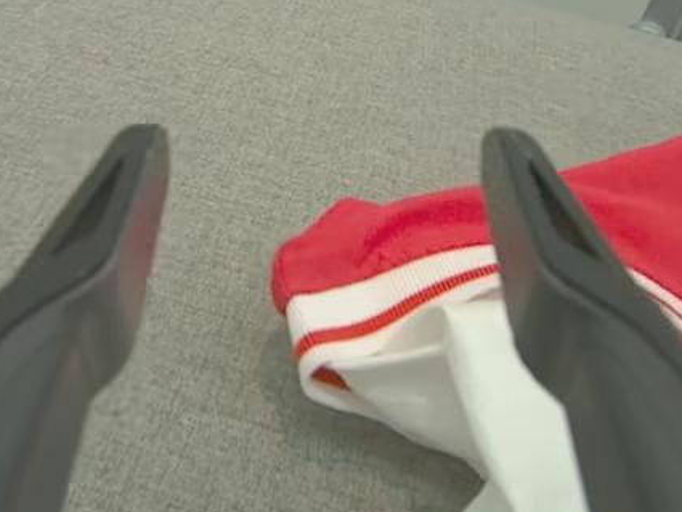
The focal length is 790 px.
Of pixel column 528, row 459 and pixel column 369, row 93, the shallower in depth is pixel column 528, row 459.
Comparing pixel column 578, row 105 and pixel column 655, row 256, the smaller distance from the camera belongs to pixel column 655, row 256.
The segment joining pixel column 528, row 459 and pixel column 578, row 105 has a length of 20.7cm.
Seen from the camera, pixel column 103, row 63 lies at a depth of 29.3cm.
